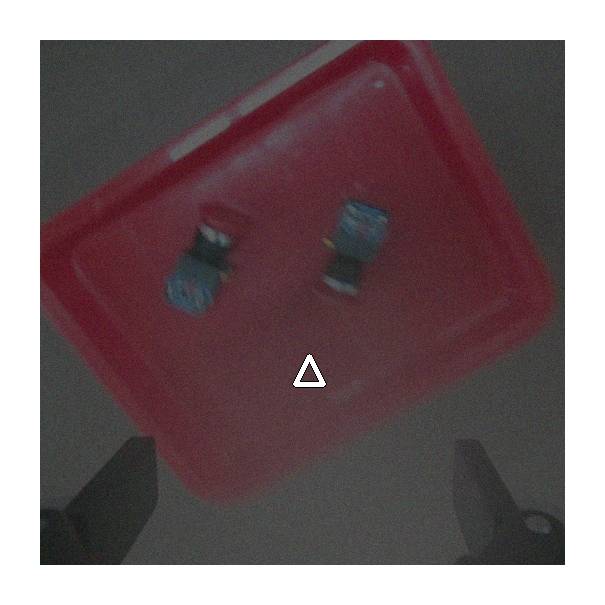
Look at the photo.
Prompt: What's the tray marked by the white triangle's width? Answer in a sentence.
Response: The span of the tray marked by the white triangle from edge to edge is 0.331 meters.

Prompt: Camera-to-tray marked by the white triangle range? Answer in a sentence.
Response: The tray marked by the white triangle is at a depth of 0.414 meters.

